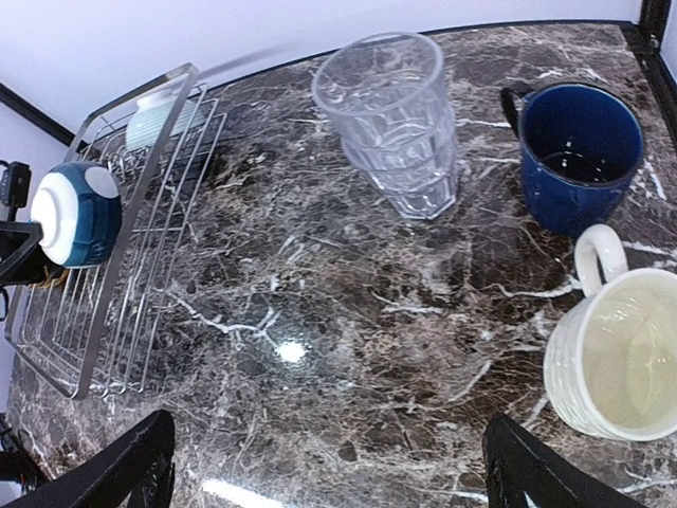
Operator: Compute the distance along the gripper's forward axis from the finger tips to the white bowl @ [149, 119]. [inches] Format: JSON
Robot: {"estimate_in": 13.5}
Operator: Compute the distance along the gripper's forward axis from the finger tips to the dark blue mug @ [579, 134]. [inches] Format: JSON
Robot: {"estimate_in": 7.1}
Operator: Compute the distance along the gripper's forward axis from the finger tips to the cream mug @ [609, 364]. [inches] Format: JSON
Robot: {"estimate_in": 3.1}
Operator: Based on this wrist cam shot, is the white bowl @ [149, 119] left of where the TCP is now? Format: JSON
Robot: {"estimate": true}
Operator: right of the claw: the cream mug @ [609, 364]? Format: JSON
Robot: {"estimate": true}
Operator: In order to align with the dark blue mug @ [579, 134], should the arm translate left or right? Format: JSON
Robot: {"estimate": "right"}
